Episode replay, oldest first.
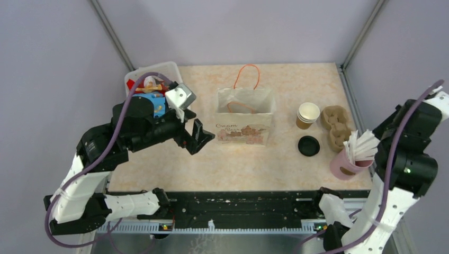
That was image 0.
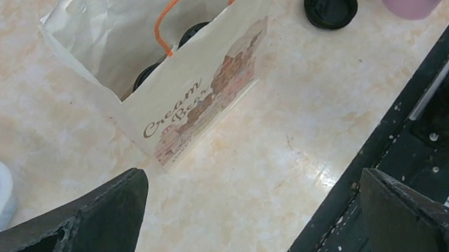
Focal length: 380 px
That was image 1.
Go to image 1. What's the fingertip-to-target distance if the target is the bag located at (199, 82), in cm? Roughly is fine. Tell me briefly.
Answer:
About 26 cm straight-line.
